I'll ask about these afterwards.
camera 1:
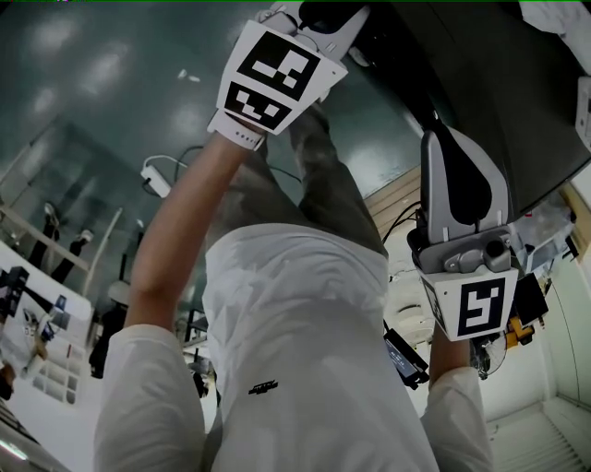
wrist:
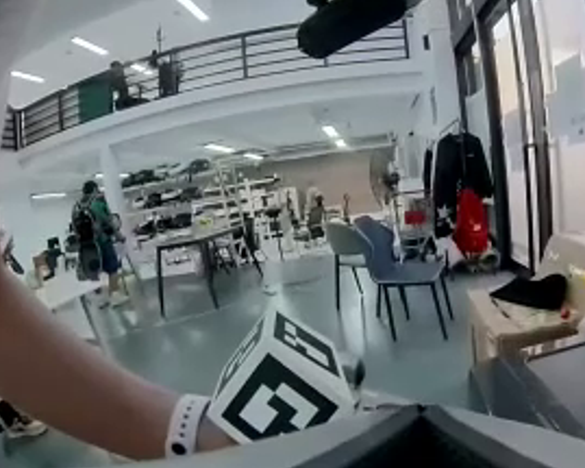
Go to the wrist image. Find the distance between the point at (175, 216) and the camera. Its depth is about 5.33 m.
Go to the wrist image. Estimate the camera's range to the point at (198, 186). I'd say 5.53 m.
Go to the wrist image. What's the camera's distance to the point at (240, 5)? It's about 4.96 m away.
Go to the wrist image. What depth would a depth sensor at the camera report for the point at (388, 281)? I'd estimate 1.87 m.
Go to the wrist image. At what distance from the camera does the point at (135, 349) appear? 2.96 m.
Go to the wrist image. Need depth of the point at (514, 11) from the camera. Its depth is about 1.80 m.
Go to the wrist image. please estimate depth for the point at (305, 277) Approximately 3.95 m.
